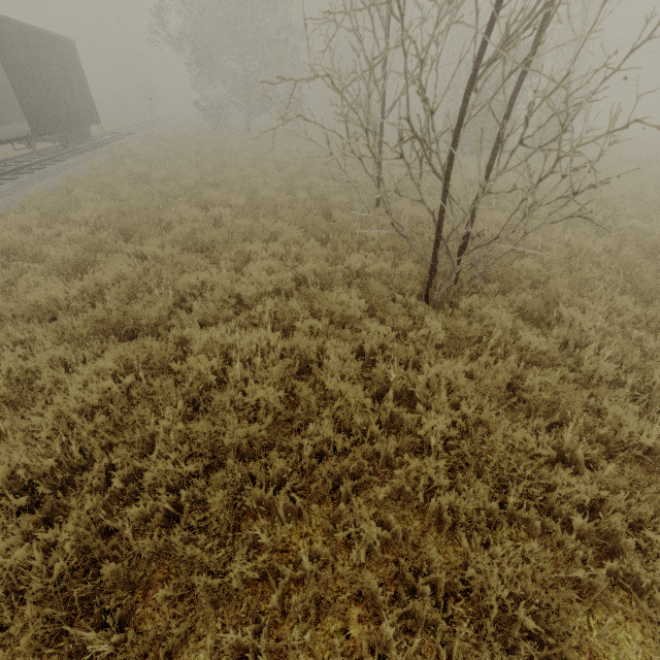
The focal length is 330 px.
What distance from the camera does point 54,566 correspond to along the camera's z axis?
96.8 inches

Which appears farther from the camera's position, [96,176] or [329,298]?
[96,176]

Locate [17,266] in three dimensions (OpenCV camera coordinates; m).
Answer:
(-6.74, -1.36, 7.10)

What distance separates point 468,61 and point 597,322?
27.6 meters

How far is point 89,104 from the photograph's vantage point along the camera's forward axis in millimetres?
17875

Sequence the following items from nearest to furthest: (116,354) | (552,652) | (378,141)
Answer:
(552,652)
(116,354)
(378,141)

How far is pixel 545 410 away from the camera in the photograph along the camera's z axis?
3799mm

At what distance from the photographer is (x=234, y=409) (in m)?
3.78

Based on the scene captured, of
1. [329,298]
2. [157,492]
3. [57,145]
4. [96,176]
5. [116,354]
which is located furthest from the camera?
[57,145]

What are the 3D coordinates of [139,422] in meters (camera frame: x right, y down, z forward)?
(-1.89, 0.92, 3.28)

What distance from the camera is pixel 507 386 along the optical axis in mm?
4465

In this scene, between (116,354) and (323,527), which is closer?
(323,527)

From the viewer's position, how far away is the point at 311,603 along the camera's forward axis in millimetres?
2320

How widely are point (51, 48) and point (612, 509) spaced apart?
2380 cm

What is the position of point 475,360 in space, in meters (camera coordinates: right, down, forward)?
(2.15, 0.45, 4.86)

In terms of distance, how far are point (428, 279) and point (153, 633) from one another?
5717mm

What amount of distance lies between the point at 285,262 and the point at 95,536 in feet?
18.5

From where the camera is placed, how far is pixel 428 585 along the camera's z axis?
2.42 metres

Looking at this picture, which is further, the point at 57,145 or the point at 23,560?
the point at 57,145

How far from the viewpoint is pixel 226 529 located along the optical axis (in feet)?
9.14

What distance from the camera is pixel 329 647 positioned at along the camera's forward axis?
2381mm

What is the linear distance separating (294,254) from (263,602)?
20.5ft

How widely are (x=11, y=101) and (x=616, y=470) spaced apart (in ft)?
87.7
